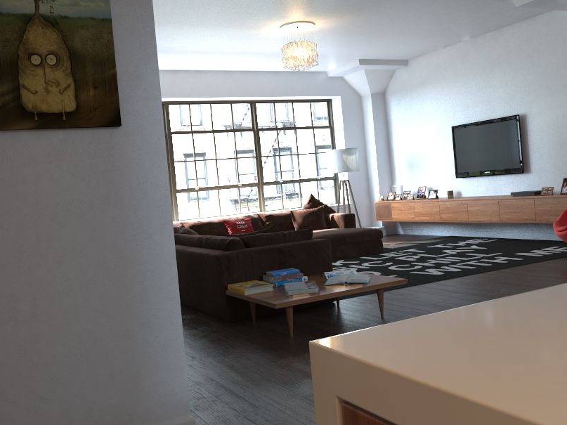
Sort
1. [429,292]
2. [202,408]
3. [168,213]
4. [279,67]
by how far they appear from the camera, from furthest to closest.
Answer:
[279,67]
[429,292]
[202,408]
[168,213]

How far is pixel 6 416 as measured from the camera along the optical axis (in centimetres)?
235

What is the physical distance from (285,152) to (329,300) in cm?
592

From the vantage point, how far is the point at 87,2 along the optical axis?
8.05ft

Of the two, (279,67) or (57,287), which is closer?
(57,287)

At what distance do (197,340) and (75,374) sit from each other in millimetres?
2023

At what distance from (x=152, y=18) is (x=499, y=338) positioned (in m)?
2.31

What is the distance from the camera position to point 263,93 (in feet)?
34.1

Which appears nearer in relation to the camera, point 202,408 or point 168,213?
point 168,213

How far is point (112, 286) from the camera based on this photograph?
2.53 meters

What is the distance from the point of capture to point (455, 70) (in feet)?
31.4

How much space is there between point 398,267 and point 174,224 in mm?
3351

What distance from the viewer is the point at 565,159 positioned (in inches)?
316

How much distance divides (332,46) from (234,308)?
5.25 meters

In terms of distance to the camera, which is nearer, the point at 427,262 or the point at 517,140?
the point at 427,262

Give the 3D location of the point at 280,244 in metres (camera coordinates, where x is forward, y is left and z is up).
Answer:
(5.20, 0.02, -0.27)

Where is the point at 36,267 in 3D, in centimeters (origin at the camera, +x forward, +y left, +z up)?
(240, 95, -21)

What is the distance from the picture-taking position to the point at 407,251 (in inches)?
335

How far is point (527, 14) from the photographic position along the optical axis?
8.04 m

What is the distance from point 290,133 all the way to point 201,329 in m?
6.66

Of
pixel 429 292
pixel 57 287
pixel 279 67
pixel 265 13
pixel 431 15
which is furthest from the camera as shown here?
pixel 279 67

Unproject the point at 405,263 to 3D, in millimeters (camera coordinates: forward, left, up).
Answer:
(7367, -1444, -596)

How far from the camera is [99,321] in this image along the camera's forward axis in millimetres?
2505
